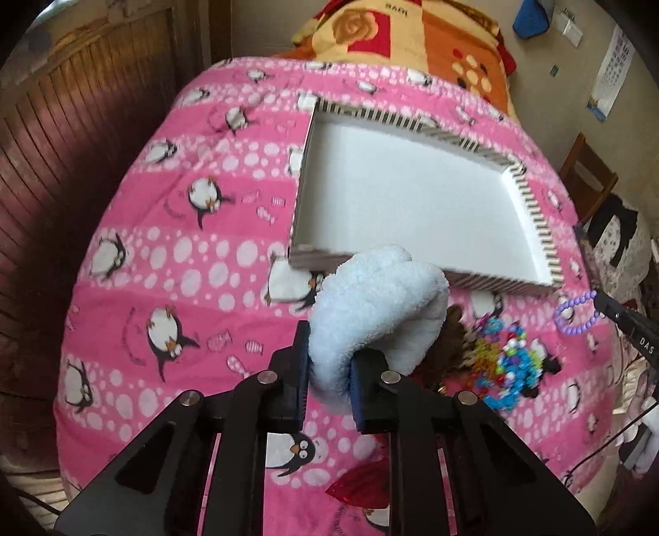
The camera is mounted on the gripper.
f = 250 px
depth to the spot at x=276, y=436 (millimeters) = 152
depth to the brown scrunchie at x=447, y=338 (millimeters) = 158
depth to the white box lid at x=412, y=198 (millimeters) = 265
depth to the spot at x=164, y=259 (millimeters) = 193
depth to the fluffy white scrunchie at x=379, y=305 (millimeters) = 93
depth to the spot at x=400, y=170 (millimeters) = 282
